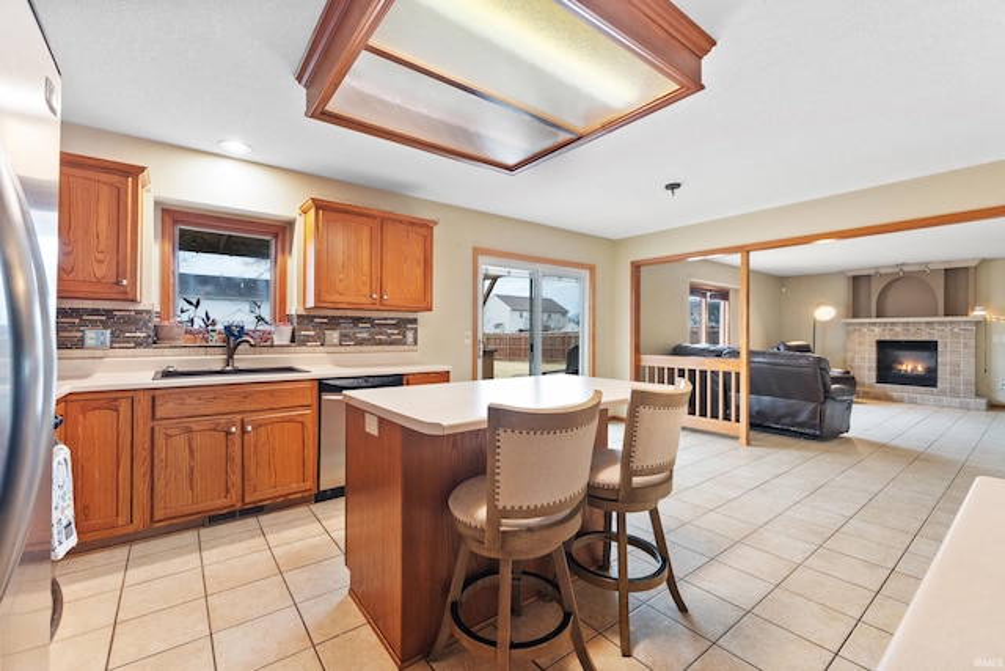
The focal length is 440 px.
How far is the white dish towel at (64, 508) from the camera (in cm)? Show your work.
Opposite edges: (63, 443), (62, 558)
Actual span ~ 35.6 cm
Span in pixels = sqrt((63 - 62)**2 + (558 - 443)**2) = 115 px
Depth = focal length * actual span / span in pixels = 440 * 35.6 / 115 = 136.2 cm
